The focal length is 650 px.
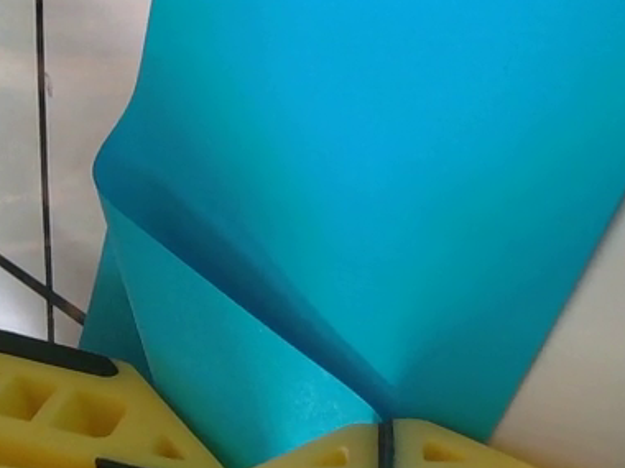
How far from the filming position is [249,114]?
4.29 inches

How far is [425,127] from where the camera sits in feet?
0.277

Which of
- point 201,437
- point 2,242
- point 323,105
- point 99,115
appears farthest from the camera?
point 2,242

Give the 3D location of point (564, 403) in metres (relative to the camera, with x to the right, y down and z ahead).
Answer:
(0.030, 0.020, 0.076)

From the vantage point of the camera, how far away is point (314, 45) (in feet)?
0.315

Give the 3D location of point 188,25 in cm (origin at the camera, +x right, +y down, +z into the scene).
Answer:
(-2.2, -3.7, 11.7)

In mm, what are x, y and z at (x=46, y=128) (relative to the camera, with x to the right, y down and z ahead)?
(-65, -26, 166)

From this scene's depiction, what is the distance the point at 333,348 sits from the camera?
0.103 metres

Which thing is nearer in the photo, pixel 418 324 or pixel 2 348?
pixel 418 324

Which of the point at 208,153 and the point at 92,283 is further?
the point at 92,283

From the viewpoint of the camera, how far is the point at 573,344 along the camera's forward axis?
0.074 metres

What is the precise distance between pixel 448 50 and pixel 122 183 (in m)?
0.083

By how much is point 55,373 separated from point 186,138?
4.9 cm

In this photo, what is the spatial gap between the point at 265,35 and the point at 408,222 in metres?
0.039

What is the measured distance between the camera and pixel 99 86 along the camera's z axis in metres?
0.144

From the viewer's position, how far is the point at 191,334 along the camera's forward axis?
4.68 inches

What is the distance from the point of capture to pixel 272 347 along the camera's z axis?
0.107 m

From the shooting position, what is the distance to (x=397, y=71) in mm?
86

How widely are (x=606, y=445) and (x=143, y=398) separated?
8.1cm

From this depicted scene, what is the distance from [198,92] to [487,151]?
0.060m

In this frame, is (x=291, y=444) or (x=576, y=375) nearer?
(x=576, y=375)

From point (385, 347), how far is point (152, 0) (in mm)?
78

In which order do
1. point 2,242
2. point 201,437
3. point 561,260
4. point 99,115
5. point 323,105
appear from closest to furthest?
1. point 561,260
2. point 323,105
3. point 201,437
4. point 99,115
5. point 2,242
